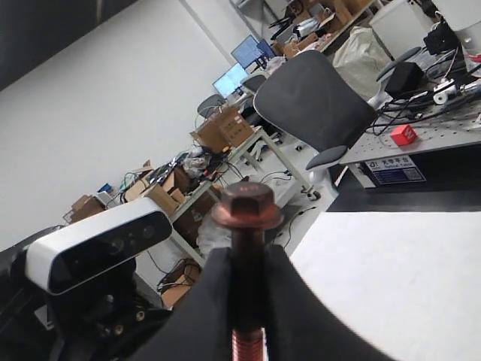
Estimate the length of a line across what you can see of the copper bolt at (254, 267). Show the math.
Physical size ~ 4.0 cm
Opposite edges: (242, 182), (262, 323)
Size in the image = sqrt((262 - 242)**2 + (323 - 182)**2) = 142 px
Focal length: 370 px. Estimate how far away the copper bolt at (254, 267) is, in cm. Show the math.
Depth = focal length * physical size / size in the image = 370 * 4.0 / 142 = 10.4 cm
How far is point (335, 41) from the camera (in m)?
2.676
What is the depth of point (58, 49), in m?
2.297
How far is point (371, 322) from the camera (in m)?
0.488
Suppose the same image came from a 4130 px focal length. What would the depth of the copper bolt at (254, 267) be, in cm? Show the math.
Depth = focal length * physical size / size in the image = 4130 * 4.0 / 142 = 116.3 cm
